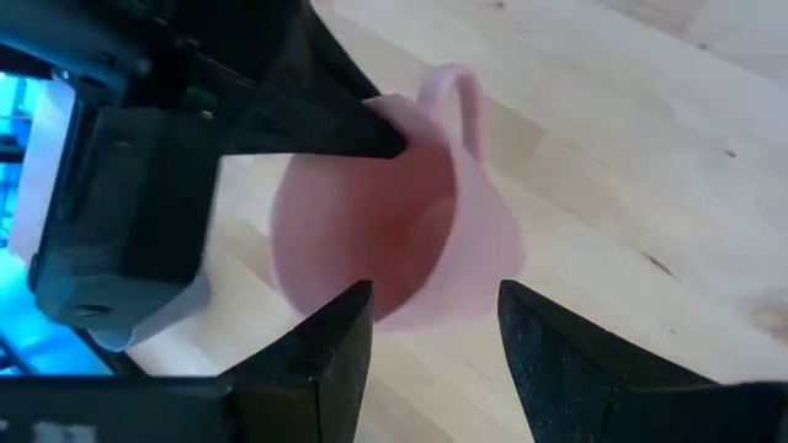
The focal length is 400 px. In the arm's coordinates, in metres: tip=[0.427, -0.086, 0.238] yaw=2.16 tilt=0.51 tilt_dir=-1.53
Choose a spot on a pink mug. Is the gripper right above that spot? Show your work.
Pink mug: pixel (342, 234)
Going straight down, the gripper lands at: (539, 224)
Error right in the image ~ -0.070 m
Error up in the image ~ 0.007 m (measured in the arm's xy plane; from this camera angle, the point appears below the landing spot)
Image right, in the arm's axes = (cos(yaw), sin(yaw)) = (cos(2.16), sin(2.16)) = (-0.556, 0.831)
Image up, in the arm's axes = (-sin(yaw), cos(yaw)) = (-0.831, -0.556)
Move = error right * image right + error up * image up = -0.070 * (-0.556, 0.831) + 0.007 * (-0.831, -0.556) = (0.033, -0.062) m
New position = tip + move = (0.427, -0.086) + (0.033, -0.062) = (0.460, -0.148) m
Length of the move = sqrt(0.033**2 + (-0.062)**2) = 0.070 m
Lined up (within 0.02 m)? 0.070 >= 0.02, so no
